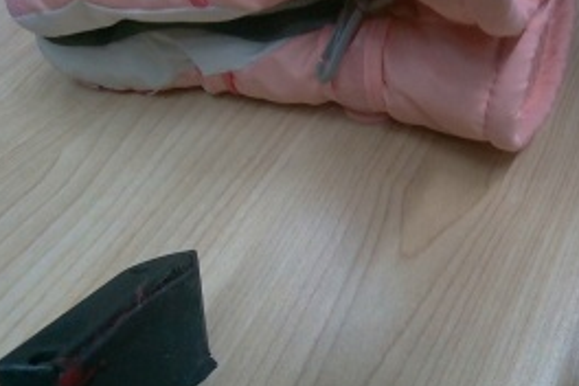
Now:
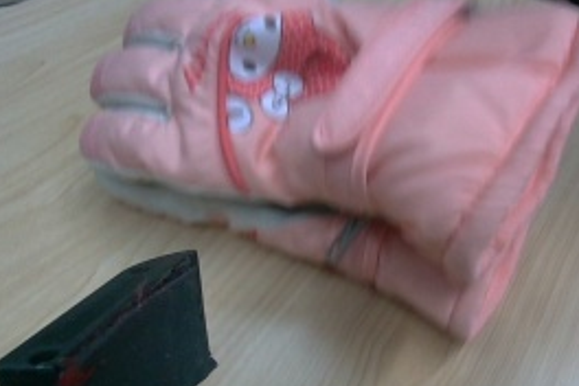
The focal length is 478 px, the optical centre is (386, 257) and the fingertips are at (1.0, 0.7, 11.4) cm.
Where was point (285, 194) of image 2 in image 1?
[252, 0]
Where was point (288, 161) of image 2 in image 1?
out of view
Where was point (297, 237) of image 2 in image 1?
[281, 69]
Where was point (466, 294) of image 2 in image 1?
[504, 66]
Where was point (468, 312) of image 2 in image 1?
[510, 100]
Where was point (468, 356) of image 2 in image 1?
[517, 178]
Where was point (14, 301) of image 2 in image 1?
out of view
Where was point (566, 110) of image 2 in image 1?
out of view
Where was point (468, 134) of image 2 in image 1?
out of view
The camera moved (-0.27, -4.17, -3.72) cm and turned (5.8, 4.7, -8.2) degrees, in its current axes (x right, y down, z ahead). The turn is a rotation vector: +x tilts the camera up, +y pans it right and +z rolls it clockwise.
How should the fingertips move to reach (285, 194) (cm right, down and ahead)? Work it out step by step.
Match in image 1: (252, 0)
Lens distortion: small
With the camera's turn undone = (252, 0) rotated by (-5.8, -4.7, 8.2) degrees = (251, 36)
Shift in y = 36 - 194 = -158 px
Pixels from centre = 36 - 257 = -221 px
Depth = (focal length * move down - pixels from centre * move ahead) / shift = (478 * (-4.17) - (-221) * (-3.72)) / (-158) = (-1993.26 - 822.12) / (-158) = -2815.38 / (-158) = 17.8 cm
Right of the camera = (x - centre x) * depth / focal length = (285 - 386) * 17.8 / 478 = -3.8 cm
Down from the camera = (y - centre y) * depth / focal length = (194 - 257) * 17.8 / 478 = -2.3 cm
From the fingertips = (right, down, depth) - fingertips = (-3.8, -2.3, 17.8) - (1.0, 0.7, 11.4) = (-4.8, -3.0, 6.4) cm
Between the fingers? no
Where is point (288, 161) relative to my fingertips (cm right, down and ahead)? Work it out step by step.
Match in image 1: out of view, so can't triangulate
Estimated depth: about 16.9 cm
Right of the camera = (x - centre x) * depth / focal length = (288 - 386) * 16.9 / 478 = -3.5 cm
Down from the camera = (y - centre y) * depth / focal length = (161 - 257) * 16.9 / 478 = -3.4 cm
From the fingertips = (right, down, depth) - fingertips = (-3.5, -3.4, 16.9) - (1.0, 0.7, 11.4) = (-4.5, -4.1, 5.5) cm
Between the fingers? no
